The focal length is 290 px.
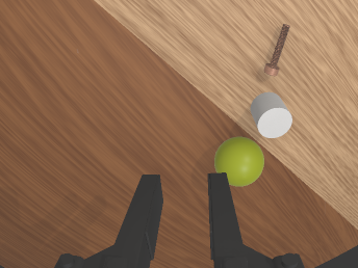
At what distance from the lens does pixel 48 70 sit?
21.5 cm

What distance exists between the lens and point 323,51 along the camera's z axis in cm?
20.7

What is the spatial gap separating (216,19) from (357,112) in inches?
6.53

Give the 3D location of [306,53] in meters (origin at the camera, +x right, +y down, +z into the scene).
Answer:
(0.101, -0.064, 0.209)

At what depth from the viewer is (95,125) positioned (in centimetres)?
24.6

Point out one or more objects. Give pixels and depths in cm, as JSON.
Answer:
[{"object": "bolt", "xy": [277, 52], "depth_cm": 20.0}, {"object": "cylinder", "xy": [270, 115], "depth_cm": 21.2}, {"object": "ball", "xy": [239, 161], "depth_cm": 22.2}]

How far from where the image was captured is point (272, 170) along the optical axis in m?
0.281

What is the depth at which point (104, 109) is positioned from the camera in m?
0.237

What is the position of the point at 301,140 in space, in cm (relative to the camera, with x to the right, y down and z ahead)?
(11.6, 0.8, 25.9)

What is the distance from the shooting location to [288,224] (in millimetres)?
336

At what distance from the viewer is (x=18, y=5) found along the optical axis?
0.184 meters

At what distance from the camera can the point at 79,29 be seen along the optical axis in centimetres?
19.8
